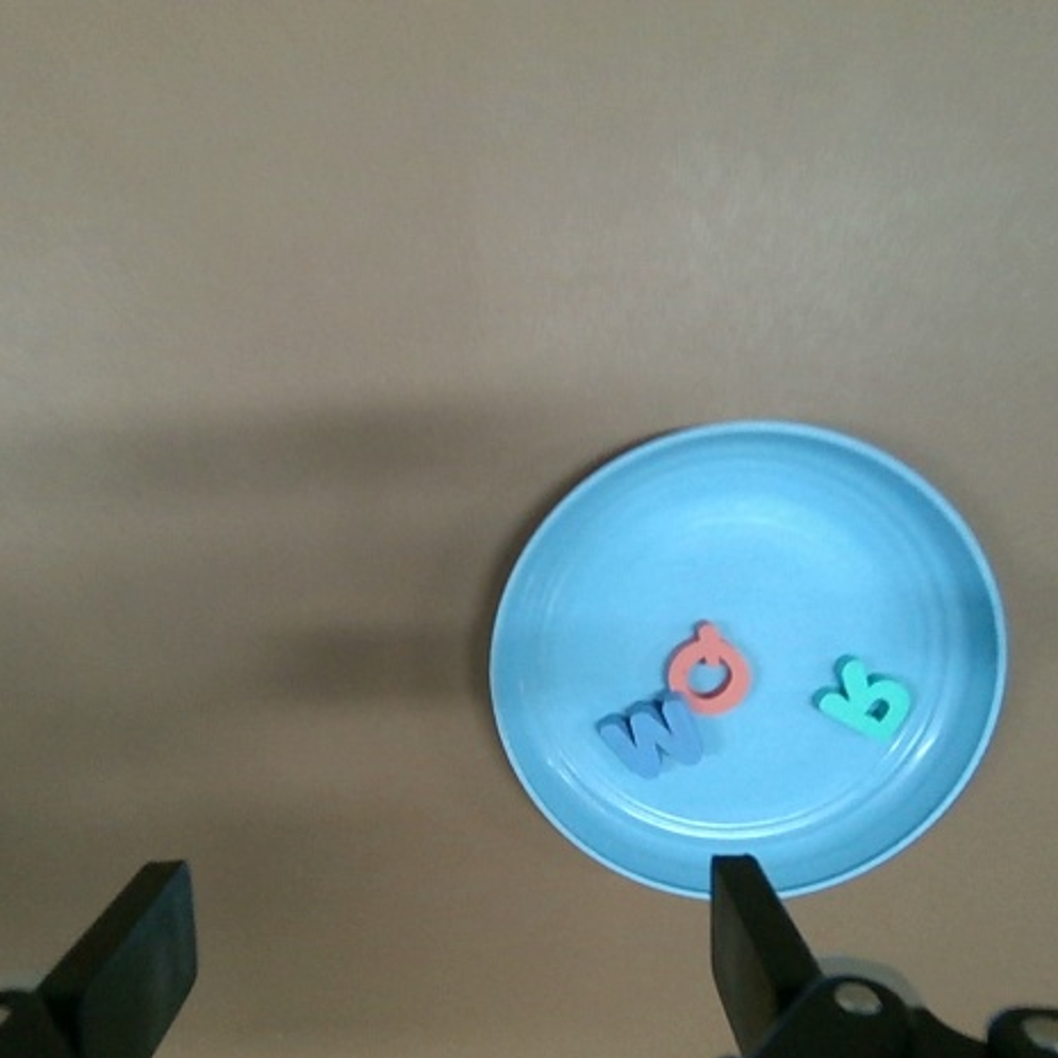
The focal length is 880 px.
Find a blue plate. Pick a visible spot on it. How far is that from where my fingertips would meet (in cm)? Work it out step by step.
Where the fingertips would meet: pixel (454, 870), depth ≈ 16.4 cm
Blue plate: pixel (792, 535), depth ≈ 34.7 cm
Ahead = object depth - fingertip depth = 34.7 - 16.4 = 18.3 cm
Right of the fingertips ≈ 12.2 cm
Down from the fingertips ≈ -6.5 cm
Total distance = √(ahead² + right² + down²) = √(18.3² + 12.2² + (-6.5)²) = 22.9 cm
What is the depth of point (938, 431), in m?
0.339
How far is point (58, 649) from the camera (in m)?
0.385
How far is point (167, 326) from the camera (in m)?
0.350
